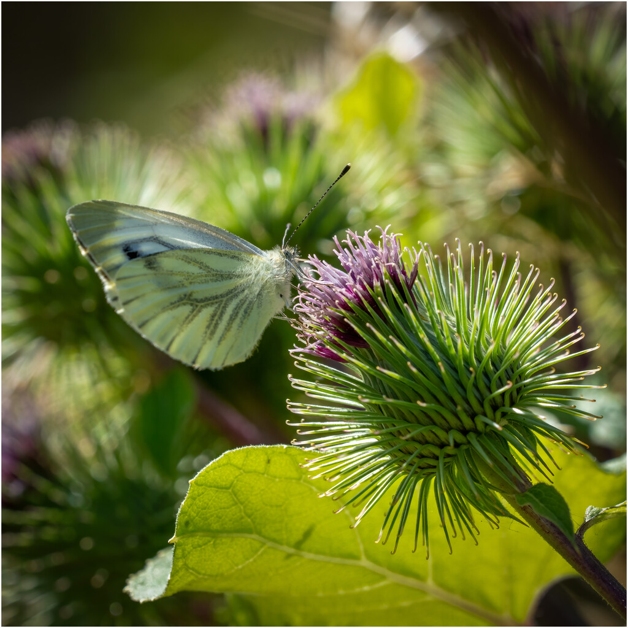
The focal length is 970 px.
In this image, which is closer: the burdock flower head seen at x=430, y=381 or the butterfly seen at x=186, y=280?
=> the burdock flower head
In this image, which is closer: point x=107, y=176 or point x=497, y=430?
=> point x=497, y=430
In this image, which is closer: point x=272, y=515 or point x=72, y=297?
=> point x=272, y=515
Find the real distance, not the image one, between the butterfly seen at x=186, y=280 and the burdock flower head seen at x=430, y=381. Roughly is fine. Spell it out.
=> forty-three millimetres
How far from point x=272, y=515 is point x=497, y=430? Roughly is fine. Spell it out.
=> twenty-three millimetres
